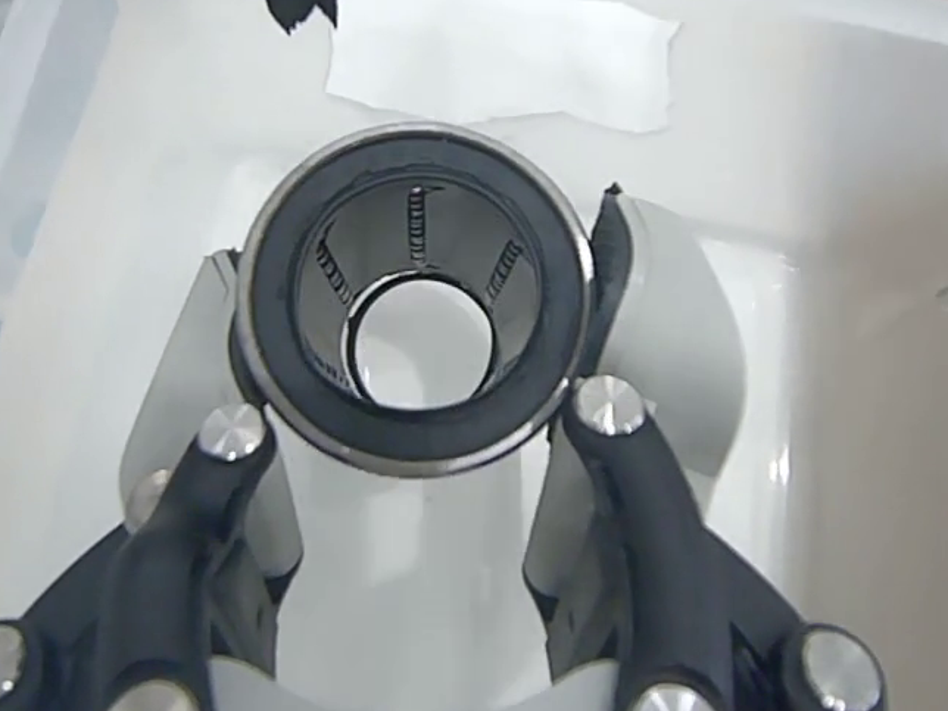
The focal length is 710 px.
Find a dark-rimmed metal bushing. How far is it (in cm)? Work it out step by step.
Pixel: (543, 308)
Edge pixels: (236, 292), (589, 309)
Span in pixels = sqrt((589 - 236)^2 + (309 - 292)^2) = 353 px
Actual span: about 5.1 cm
Distance from the camera = focal length * actual span / span in pixels = 710 * 5.1 / 353 = 10.3 cm
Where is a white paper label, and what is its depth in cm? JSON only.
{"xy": [496, 66], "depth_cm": 15.5}
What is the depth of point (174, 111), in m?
0.190
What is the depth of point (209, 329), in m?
0.104
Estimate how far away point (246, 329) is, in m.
0.101
